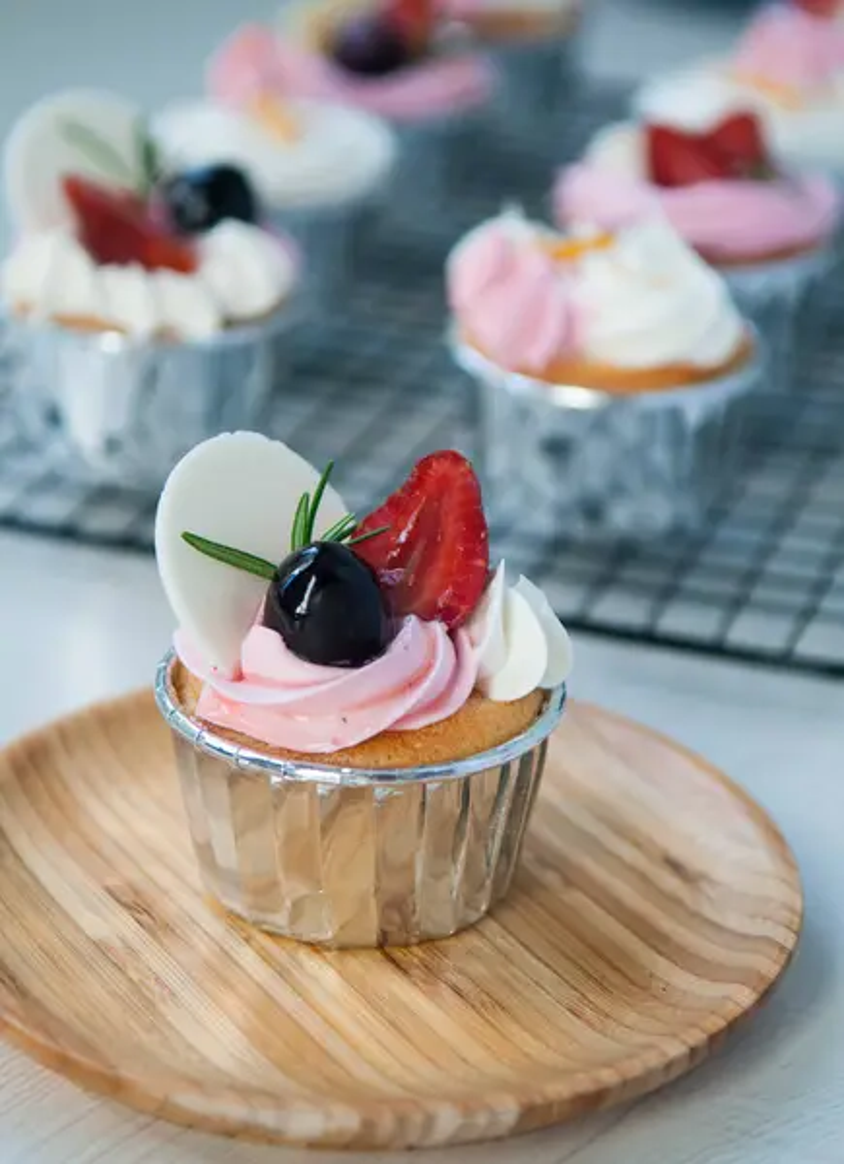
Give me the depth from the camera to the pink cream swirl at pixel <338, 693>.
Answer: about 52.1cm
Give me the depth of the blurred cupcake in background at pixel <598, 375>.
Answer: about 71.6cm
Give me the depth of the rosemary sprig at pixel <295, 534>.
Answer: about 53.6cm
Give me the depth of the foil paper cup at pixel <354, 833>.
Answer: about 52.7cm
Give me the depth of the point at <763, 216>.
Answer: about 81.0cm
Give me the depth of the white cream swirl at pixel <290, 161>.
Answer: about 86.6cm
